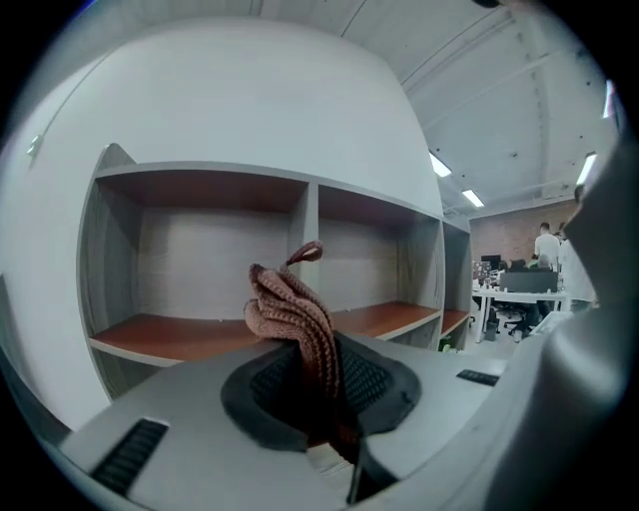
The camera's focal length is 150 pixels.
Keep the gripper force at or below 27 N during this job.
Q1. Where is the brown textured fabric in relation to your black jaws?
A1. The brown fabric is between your black jaws.

Q2. The spot at (391, 188) is how far from the camera?
A2. 42.8cm

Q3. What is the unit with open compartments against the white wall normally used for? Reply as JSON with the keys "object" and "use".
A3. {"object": "shelving unit", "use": "storing and displaying items"}

Q4. In terms of distance to the camera, which is greater: the spot at (375, 325) or the spot at (388, 141)?
A4. The spot at (388, 141)

Q5. How far off is the spot at (391, 188) from the spot at (298, 344)?
A5. 49.6cm

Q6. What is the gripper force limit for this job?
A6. 27 N

Q7. What's the distance from my viewpoint to the brown knitted cloth at (291, 310)?
A7. 9.3cm

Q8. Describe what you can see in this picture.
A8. A bunched-up brown knitted cloth is between black gripper jaws in front of a shelving unit with reddish-brown shelves, with people and desks in the background of a white-ceilinged room.

